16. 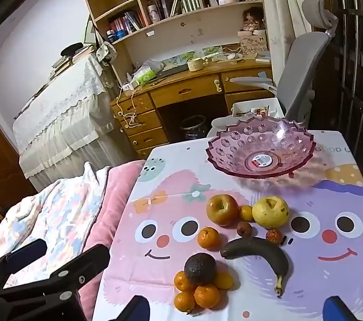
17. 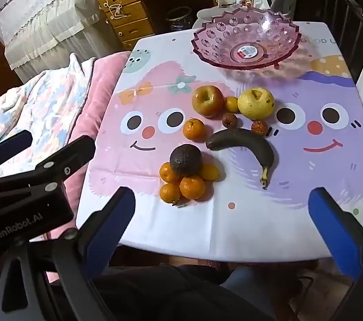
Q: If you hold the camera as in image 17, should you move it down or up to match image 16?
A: up
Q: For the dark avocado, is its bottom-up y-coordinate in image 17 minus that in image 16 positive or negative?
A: positive
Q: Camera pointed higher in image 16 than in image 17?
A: yes
